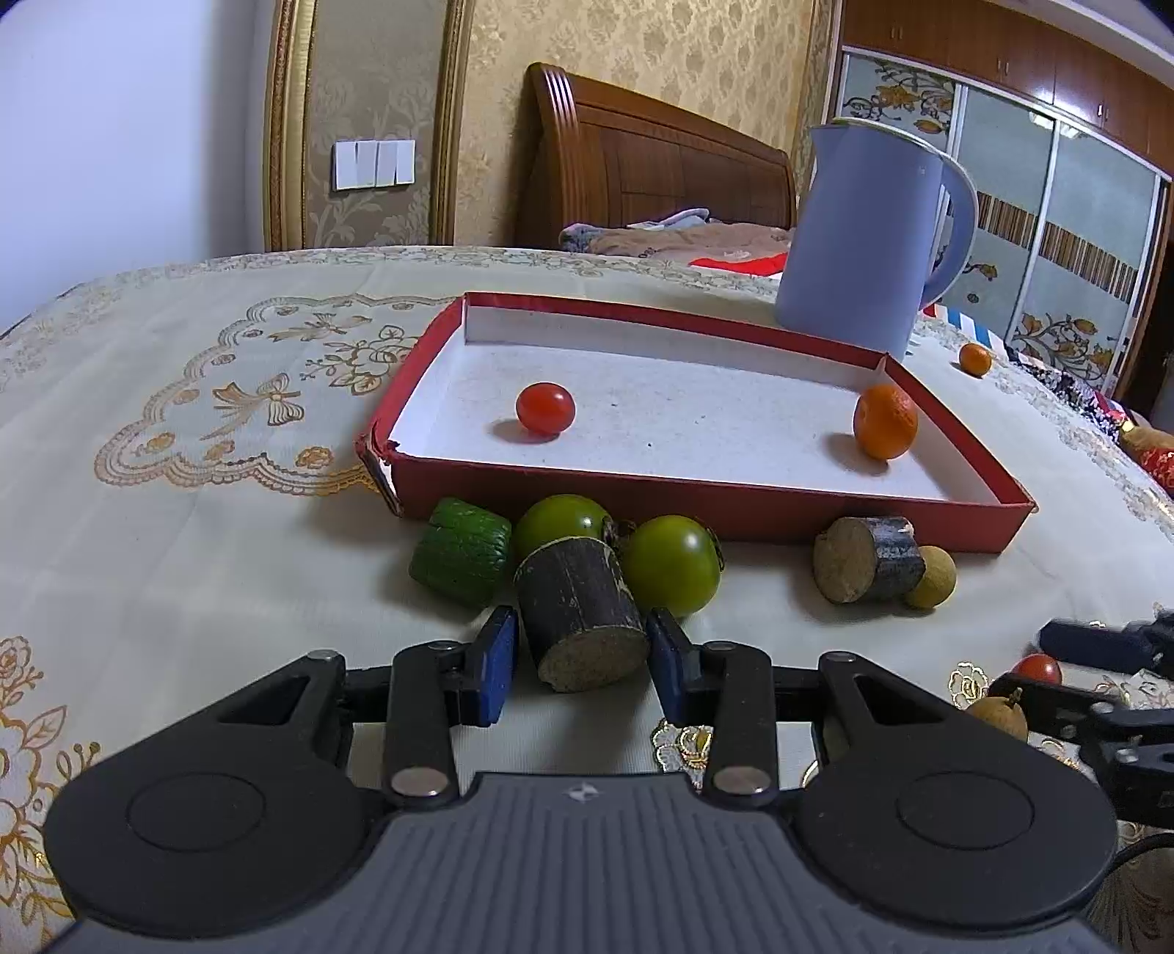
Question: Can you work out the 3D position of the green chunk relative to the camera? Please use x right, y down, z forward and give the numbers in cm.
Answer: (-3.7, 2.0, 16.9)

